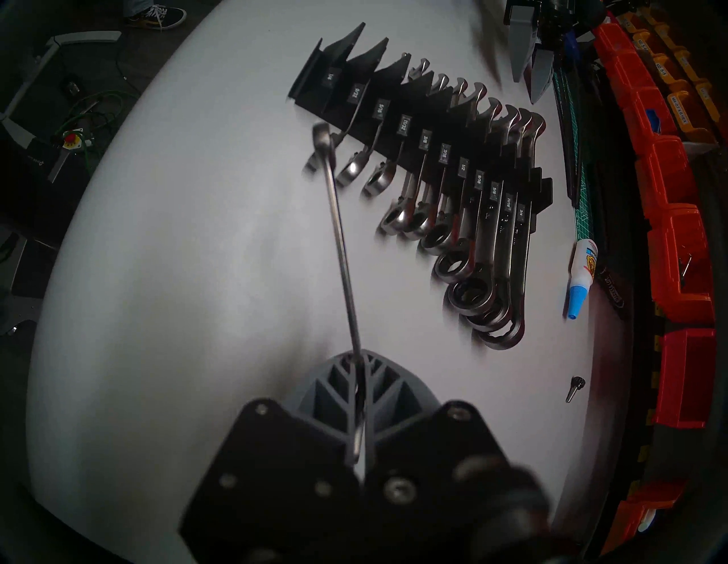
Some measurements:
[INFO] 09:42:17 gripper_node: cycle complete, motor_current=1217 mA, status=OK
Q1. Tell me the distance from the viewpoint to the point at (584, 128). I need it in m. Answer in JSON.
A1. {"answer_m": 0.398}

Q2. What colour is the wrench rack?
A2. Black

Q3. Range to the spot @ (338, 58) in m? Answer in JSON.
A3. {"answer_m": 0.155}

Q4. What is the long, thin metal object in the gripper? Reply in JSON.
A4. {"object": "wrench"}

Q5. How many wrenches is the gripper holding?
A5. The gripper is holding one wrench.

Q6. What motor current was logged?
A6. 1217 mA

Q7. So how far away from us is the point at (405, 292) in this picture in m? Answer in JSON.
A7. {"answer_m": 0.189}

